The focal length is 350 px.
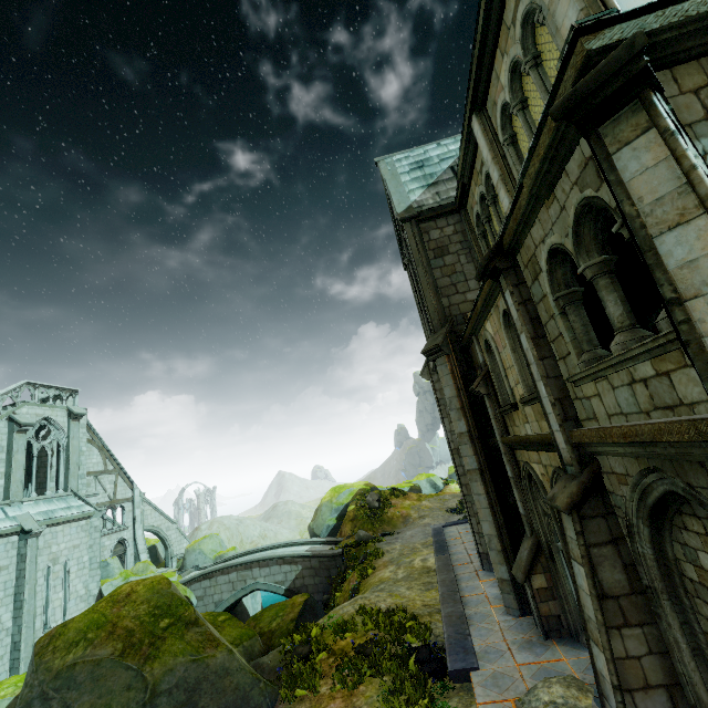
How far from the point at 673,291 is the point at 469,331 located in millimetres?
8427

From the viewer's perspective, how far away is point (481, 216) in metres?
12.2

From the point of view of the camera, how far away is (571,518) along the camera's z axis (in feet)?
17.7

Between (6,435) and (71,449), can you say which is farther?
(71,449)

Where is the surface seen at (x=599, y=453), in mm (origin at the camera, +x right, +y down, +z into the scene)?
(3593, 1452, 5191)

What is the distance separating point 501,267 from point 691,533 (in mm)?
4516

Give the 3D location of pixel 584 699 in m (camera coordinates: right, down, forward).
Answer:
(4.39, 6.58, 6.74)

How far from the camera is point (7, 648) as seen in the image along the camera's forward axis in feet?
52.6

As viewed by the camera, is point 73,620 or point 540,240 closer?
point 540,240

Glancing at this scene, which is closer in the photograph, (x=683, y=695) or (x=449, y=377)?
(x=683, y=695)

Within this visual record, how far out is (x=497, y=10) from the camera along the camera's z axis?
751cm

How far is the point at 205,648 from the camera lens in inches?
376

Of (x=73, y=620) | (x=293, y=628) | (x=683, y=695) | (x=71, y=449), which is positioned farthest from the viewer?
(x=71, y=449)

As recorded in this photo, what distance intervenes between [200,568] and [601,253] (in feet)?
105

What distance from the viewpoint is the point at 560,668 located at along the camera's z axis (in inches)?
307

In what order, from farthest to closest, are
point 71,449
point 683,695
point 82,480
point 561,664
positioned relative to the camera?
point 82,480 > point 71,449 > point 561,664 > point 683,695

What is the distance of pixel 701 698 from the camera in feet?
14.4

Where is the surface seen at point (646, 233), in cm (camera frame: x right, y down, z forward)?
(243, -100, 294)

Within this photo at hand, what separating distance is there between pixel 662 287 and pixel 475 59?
891 cm

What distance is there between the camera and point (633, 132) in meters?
3.03

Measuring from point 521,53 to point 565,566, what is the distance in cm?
1169

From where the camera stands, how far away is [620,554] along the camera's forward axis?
16.6ft

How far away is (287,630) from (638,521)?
12791 mm
